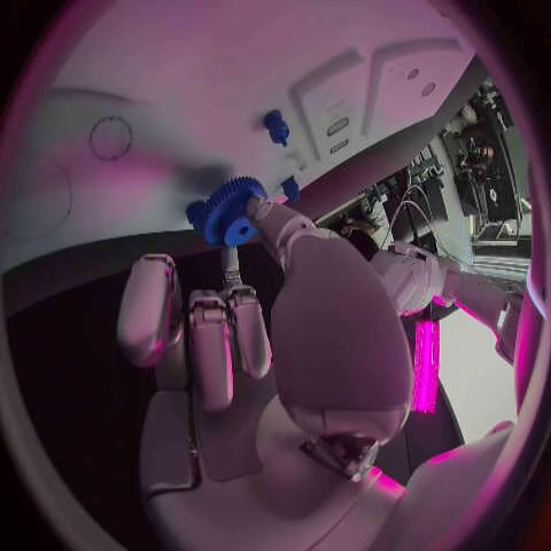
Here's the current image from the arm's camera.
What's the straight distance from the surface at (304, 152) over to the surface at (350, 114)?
0.059 meters.

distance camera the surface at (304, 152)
0.146 meters.

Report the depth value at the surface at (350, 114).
0.100 meters.

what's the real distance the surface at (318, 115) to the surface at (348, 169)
0.206 meters.

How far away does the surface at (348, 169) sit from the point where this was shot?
0.252 meters.

